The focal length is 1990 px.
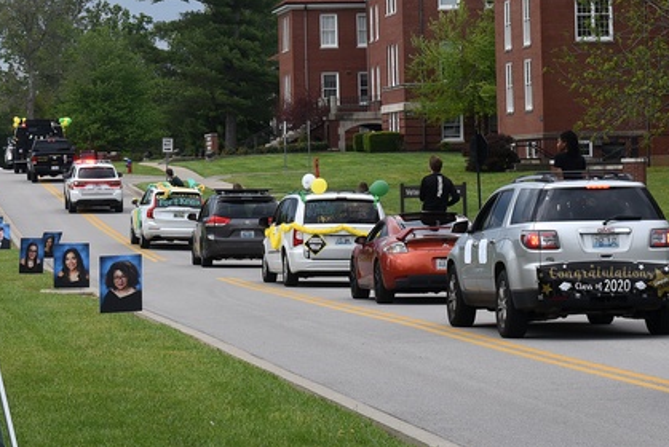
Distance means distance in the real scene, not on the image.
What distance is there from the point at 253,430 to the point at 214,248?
30739 millimetres

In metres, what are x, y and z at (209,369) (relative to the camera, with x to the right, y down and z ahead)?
(-1.09, 1.27, 17.43)

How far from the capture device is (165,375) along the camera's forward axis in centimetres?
1686

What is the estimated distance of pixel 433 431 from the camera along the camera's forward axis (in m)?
13.7

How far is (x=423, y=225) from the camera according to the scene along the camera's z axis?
30.7 meters

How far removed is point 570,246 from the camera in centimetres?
2205

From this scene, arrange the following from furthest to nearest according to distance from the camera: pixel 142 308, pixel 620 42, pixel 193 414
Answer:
pixel 620 42
pixel 142 308
pixel 193 414

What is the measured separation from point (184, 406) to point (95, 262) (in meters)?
31.5

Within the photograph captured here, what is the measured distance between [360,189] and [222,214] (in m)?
10.1

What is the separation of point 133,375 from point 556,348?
236 inches

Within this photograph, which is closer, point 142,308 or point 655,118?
point 142,308

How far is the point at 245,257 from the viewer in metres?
44.5

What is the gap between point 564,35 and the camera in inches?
3089

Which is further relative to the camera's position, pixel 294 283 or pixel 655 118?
pixel 655 118

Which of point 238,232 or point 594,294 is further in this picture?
point 238,232

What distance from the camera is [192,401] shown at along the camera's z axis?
14818mm

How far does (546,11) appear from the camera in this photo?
78709 mm

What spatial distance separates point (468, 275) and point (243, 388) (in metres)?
8.54

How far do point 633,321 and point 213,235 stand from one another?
18763mm

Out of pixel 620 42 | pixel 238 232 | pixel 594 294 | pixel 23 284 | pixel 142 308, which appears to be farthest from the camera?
pixel 620 42

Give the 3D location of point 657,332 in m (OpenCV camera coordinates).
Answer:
(3.72, 1.26, 23.10)

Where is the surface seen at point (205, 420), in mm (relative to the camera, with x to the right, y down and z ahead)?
(-878, 1334, 13546)

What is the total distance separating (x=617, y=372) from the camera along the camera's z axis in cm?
1828
